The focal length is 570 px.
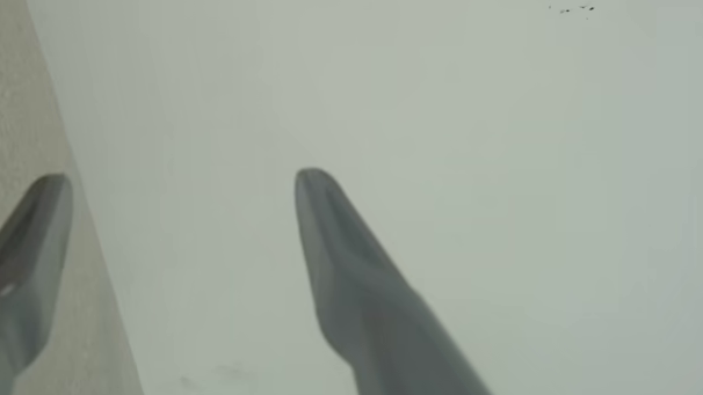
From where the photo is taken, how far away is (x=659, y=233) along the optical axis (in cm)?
89.2

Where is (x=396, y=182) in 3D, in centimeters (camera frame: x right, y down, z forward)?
(5.3, -2.0, 75.3)

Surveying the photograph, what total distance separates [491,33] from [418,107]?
0.359ft

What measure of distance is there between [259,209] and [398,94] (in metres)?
0.23

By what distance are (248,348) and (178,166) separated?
380 mm

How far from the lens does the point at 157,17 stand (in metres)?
0.55

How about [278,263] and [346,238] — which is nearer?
[346,238]

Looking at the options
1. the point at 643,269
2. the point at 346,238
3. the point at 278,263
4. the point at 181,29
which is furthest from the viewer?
the point at 643,269

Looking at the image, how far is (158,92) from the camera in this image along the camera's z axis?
60.0 cm

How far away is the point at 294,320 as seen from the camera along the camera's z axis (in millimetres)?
894

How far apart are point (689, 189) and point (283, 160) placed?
1.754ft

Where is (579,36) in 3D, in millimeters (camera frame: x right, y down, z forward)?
(239, -174, 667)

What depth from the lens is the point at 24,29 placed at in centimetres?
30.9

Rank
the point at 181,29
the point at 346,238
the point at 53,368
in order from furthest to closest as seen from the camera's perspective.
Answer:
the point at 181,29 → the point at 53,368 → the point at 346,238

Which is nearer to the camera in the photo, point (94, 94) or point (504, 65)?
point (94, 94)

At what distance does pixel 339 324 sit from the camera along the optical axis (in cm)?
8.7

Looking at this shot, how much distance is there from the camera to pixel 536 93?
70.6 cm

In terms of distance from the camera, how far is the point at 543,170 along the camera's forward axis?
78.4cm

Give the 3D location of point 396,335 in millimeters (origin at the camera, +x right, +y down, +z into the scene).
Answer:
(5, 17, 77)

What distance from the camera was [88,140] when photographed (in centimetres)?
61.9

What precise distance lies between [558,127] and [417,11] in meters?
0.24

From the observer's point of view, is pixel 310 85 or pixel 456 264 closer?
pixel 310 85

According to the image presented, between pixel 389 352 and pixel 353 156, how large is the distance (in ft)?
2.10
